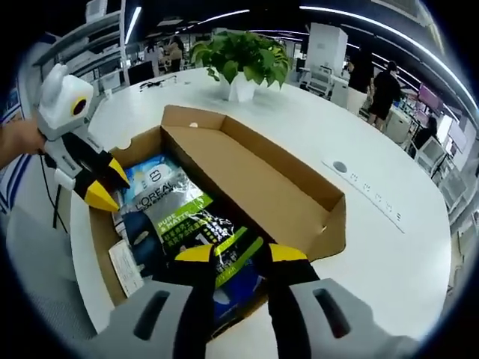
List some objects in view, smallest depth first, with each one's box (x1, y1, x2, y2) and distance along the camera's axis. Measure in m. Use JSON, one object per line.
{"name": "brown cardboard box", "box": [90, 105, 346, 305], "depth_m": 0.201}
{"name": "green potted plant", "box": [190, 31, 290, 102], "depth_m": 0.410}
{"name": "computer monitor", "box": [128, 61, 154, 85], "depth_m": 1.715}
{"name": "white office chair", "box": [307, 67, 332, 97], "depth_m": 2.309}

